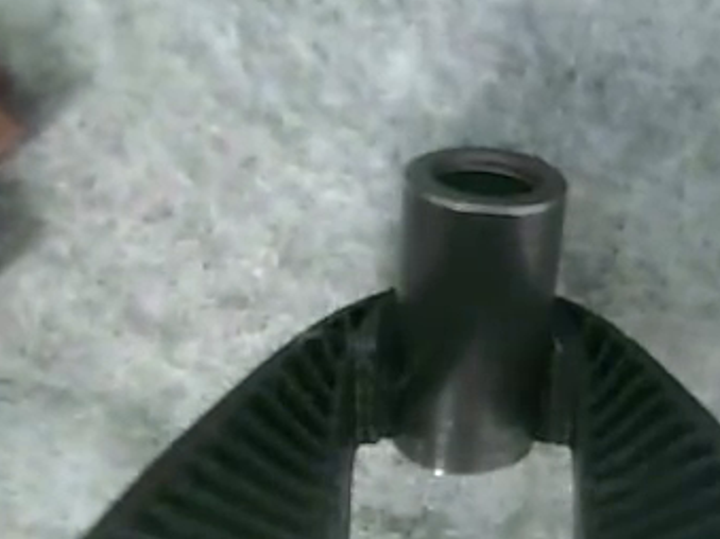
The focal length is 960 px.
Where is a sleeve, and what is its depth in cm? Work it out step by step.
Location: (481, 234)
Edges: (470, 475), (485, 146)
Span in the image = sqrt((485 - 470)^2 + (475 - 146)^2) = 329 px
True span: about 3.7 cm
Depth = focal length * true span / span in the image = 960 * 3.7 / 329 = 10.8 cm
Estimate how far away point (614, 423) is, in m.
0.099
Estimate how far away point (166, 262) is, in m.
0.121
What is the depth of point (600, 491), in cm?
9.2
